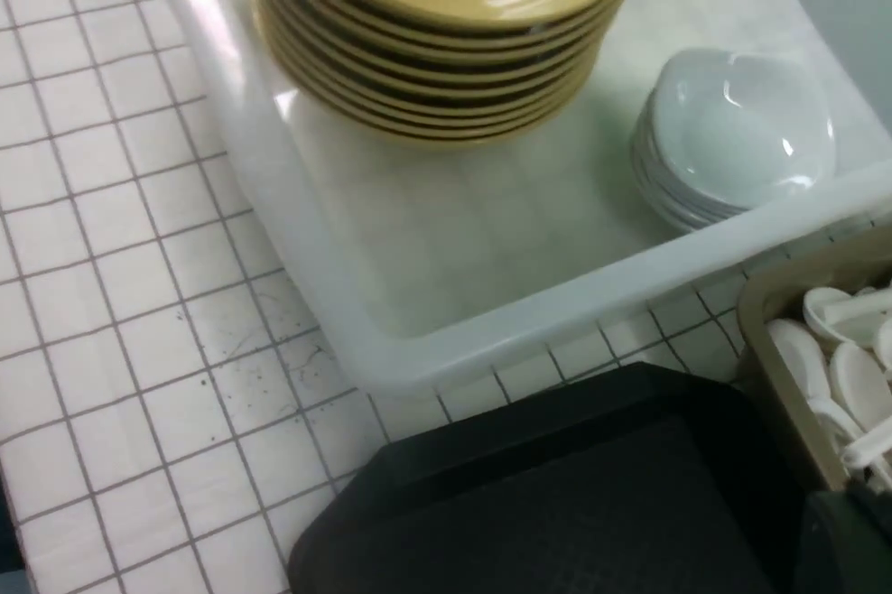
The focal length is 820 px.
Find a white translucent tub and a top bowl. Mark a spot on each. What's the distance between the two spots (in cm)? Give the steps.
White translucent tub: pixel (462, 255), depth ≈ 56.2 cm
Top bowl: pixel (744, 129), depth ≈ 55.5 cm
Difference in the image plane ≈ 20.9 cm
Depth difference = 56.2 - 55.5 = 0.7 cm
Distance = sqrt(difference in the image plane^2 + depth difference^2) = sqrt(20.9^2 + 0.7^2) = 20.9 cm
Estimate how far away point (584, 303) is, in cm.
40.4
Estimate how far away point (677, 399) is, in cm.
53.4
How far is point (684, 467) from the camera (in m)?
0.53
